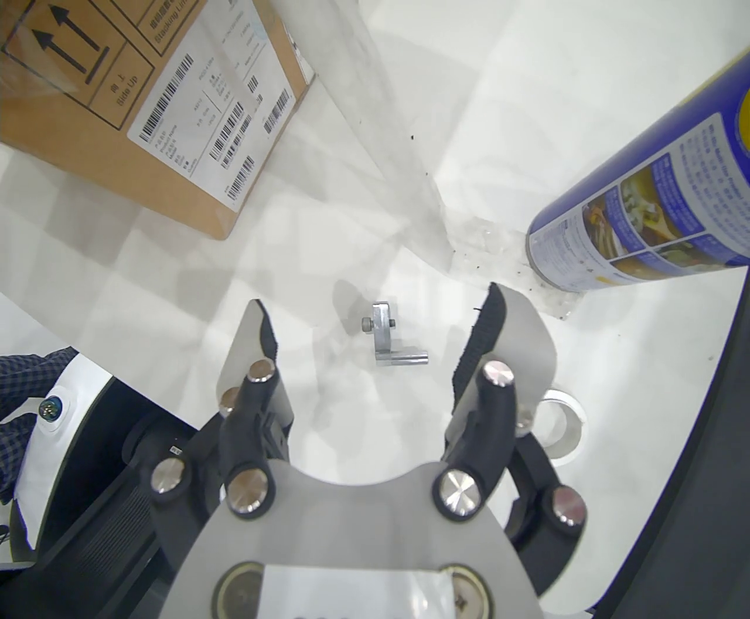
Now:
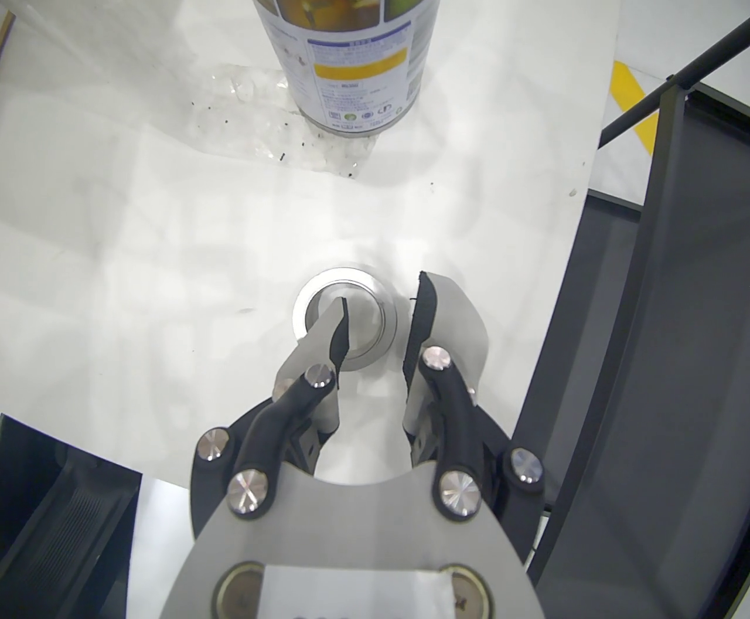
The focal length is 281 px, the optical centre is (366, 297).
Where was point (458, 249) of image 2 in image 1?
[630, 385]
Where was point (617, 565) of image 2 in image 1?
out of view
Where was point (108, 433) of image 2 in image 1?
[323, 476]
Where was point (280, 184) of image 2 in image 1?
hidden
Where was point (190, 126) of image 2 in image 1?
[446, 258]
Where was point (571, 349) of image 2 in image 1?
hidden
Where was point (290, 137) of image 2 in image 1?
[520, 282]
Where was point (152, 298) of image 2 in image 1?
[391, 377]
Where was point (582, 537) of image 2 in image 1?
out of view
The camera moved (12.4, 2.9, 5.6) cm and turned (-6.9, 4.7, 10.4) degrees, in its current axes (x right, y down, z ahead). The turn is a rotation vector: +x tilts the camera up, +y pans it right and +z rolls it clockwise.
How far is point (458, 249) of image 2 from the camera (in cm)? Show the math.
Same point in image 1: (630, 385)
Lens distortion: too large to triangulate
Estimated depth ≈ 13.8 cm
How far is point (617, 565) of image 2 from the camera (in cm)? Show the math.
Same point in image 1: out of view, so can't triangulate
Estimated depth ≈ 29.5 cm
